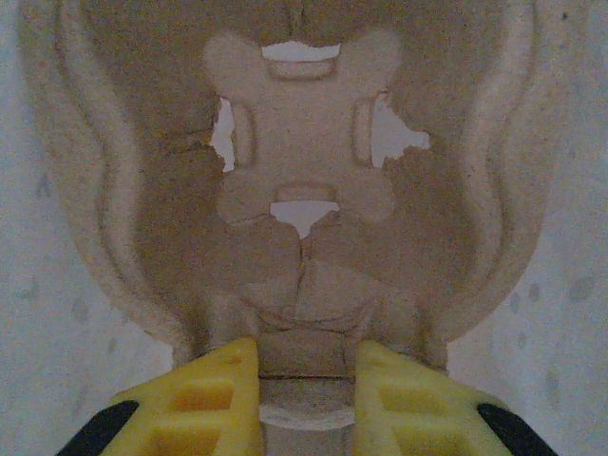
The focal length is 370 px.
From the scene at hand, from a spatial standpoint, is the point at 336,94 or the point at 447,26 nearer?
the point at 447,26

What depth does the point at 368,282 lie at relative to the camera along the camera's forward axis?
0.104 metres

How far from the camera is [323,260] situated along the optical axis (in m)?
0.108

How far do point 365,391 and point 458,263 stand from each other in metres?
0.042

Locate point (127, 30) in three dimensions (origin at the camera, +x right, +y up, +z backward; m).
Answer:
(-0.038, 0.043, -0.081)

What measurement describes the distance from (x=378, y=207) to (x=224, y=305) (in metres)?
0.054

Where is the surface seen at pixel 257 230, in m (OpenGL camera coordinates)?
(-0.014, -0.001, -0.116)

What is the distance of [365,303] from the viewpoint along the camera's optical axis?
0.102m

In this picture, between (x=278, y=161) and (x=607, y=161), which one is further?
(x=607, y=161)

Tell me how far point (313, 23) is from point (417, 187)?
0.169 feet

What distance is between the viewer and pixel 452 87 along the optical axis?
0.084 m

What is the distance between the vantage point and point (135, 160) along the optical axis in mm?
83

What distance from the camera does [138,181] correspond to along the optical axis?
8.4 centimetres

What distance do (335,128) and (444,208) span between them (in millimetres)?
41

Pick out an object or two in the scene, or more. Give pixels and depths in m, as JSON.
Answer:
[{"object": "brown pulp cup carrier", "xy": [304, 181], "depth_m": 0.115}]

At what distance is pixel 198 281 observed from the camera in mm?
103

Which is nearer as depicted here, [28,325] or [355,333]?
[355,333]

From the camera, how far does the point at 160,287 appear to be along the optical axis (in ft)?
0.308
